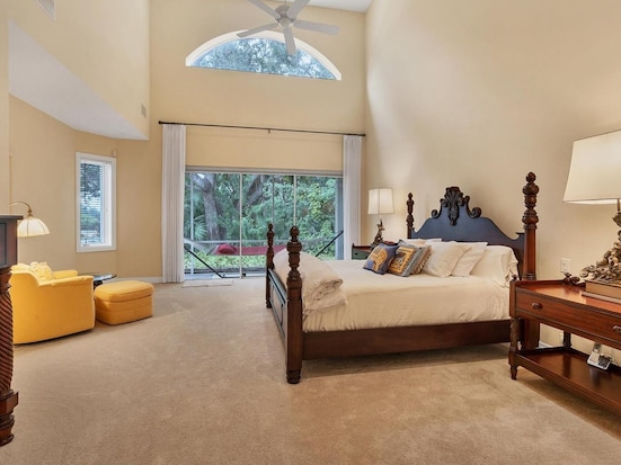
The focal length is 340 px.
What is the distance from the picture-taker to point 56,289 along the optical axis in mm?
3135

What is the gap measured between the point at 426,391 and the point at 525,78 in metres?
2.80

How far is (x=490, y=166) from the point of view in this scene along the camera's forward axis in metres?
3.45

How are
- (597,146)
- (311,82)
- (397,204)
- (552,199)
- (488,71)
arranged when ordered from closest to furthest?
(597,146)
(552,199)
(488,71)
(397,204)
(311,82)

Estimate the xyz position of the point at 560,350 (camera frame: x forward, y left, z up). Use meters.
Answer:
(2.53, -1.87, -0.88)

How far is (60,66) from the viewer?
10.6 feet

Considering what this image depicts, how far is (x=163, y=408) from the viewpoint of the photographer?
6.74 ft

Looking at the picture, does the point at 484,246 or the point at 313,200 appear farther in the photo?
the point at 313,200

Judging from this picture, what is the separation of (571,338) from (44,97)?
19.5 feet

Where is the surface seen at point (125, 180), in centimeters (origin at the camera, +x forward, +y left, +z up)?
(599, 328, 92)

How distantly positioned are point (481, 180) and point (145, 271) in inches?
220

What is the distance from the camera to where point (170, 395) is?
220cm

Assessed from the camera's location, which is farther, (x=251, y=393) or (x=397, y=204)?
(x=397, y=204)

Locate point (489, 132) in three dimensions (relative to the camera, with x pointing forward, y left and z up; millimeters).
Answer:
(3442, -1829, 1023)

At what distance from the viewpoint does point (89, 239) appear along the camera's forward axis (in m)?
5.77

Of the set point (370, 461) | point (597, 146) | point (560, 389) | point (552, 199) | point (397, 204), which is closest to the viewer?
point (370, 461)

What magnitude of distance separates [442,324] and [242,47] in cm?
612

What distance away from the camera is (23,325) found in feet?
9.91

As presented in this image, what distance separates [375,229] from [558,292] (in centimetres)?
425

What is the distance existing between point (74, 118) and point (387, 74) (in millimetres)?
4895

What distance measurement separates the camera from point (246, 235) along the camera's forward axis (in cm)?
650

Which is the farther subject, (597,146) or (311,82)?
(311,82)

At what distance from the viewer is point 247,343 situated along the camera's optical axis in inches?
123
